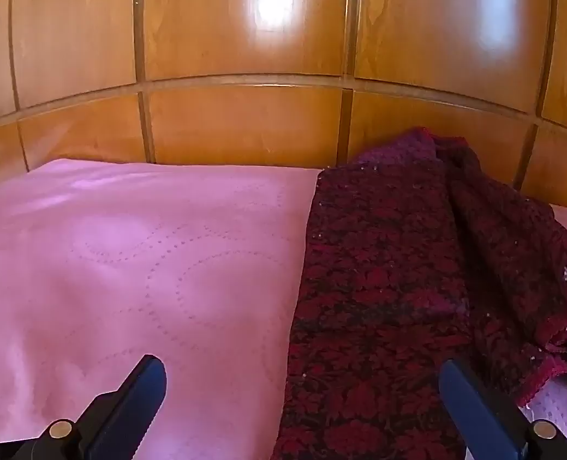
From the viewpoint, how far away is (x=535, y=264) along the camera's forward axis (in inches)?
8.11

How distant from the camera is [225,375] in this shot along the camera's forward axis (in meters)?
0.231

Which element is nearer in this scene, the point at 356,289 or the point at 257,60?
the point at 356,289

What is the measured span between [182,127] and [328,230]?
1.388 feet

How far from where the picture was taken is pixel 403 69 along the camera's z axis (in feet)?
1.693

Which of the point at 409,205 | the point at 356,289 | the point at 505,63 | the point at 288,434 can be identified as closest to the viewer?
the point at 288,434

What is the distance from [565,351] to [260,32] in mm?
602

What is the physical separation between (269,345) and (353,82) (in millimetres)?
475

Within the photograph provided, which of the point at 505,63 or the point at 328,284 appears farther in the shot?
the point at 505,63

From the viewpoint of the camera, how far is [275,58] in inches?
21.04

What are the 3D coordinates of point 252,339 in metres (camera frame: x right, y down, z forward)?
(-0.025, 0.088, 0.262)

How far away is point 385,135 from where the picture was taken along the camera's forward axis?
23.16 inches

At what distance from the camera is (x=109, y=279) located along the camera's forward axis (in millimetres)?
325

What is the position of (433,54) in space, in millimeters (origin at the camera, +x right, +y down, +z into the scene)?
(253, -315, 489)

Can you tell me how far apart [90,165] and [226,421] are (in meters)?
0.634

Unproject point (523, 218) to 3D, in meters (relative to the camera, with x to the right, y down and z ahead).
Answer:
(0.204, -0.016, 0.235)

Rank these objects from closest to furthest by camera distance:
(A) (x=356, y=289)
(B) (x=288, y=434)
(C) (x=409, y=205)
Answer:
(B) (x=288, y=434) < (A) (x=356, y=289) < (C) (x=409, y=205)

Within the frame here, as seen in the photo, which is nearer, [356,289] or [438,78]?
[356,289]

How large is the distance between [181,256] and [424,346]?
0.266 metres

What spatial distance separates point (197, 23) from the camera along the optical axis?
508 mm

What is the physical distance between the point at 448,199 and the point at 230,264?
0.843 feet

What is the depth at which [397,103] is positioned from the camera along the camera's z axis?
0.554 metres

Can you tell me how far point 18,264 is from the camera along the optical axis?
34.5 centimetres
